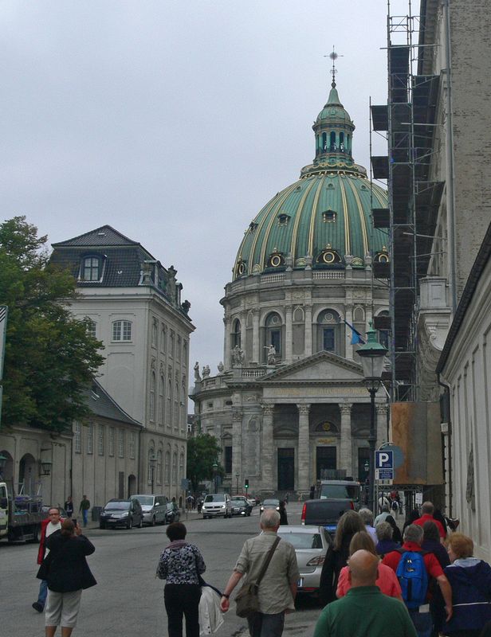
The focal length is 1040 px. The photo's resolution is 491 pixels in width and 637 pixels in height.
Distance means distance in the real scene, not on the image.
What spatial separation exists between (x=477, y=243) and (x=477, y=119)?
3639 mm

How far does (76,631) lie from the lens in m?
14.0

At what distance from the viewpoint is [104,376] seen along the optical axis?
67000mm

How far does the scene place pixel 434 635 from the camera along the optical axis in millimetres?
10594

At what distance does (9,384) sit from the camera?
37781 millimetres

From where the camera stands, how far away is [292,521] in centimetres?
5331

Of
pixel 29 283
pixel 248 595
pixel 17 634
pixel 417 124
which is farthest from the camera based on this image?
pixel 29 283

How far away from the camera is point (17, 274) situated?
39969mm

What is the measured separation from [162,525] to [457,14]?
31.4 meters

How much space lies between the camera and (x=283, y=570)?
9.45 meters

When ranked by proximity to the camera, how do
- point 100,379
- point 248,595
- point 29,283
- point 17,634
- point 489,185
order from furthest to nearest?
point 100,379, point 29,283, point 489,185, point 17,634, point 248,595

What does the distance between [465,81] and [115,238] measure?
41.3 metres

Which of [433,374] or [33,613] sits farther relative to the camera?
[433,374]

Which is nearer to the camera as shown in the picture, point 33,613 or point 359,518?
point 359,518

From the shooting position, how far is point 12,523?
3275cm

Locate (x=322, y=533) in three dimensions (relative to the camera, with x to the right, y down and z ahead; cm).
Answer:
(136, 381, 1848)

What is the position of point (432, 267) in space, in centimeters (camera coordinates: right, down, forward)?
(695, -191, 3878)

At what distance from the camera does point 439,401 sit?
3044 cm

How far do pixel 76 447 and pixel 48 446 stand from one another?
538 cm

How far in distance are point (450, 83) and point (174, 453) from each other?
50973 millimetres

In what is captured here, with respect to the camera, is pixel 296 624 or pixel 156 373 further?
pixel 156 373

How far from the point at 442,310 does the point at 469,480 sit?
8.96 m

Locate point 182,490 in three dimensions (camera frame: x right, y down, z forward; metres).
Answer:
(-4.70, 12.75, 77.38)
